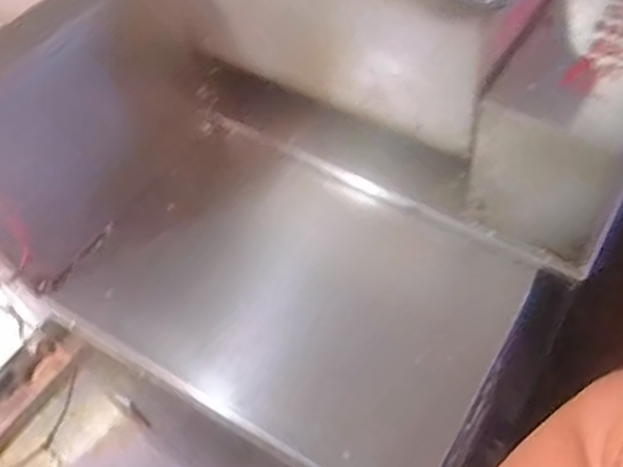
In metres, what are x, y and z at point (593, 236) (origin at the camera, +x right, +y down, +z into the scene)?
(0.271, 0.003, 0.595)

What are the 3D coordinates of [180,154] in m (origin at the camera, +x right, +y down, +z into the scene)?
(-0.151, -0.093, 0.772)

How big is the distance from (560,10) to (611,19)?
0.049 metres

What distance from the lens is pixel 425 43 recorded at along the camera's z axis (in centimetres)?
53.9

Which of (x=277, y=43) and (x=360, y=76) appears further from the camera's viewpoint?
(x=277, y=43)

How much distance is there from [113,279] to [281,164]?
220 millimetres

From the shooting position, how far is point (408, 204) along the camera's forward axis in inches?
26.99

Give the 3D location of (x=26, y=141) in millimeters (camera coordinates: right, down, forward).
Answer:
(-305, -101, 732)

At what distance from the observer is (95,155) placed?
0.757 m

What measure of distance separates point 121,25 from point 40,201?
213mm

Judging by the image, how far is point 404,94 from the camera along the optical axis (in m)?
0.596

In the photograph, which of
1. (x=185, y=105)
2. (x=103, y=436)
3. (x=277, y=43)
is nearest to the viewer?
(x=277, y=43)

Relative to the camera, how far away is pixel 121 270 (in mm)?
725

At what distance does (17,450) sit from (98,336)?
1.191m

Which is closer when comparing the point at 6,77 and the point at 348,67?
the point at 348,67

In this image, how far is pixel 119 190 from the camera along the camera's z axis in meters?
0.769

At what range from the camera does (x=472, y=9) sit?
487mm

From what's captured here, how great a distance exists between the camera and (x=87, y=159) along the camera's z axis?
0.755 meters

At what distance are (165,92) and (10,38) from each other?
0.526ft

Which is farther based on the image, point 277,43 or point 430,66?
point 277,43

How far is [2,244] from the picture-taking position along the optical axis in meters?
0.596

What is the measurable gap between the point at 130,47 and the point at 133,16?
1.35 inches

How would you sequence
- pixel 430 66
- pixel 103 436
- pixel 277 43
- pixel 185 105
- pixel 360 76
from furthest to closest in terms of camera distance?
pixel 103 436
pixel 185 105
pixel 277 43
pixel 360 76
pixel 430 66
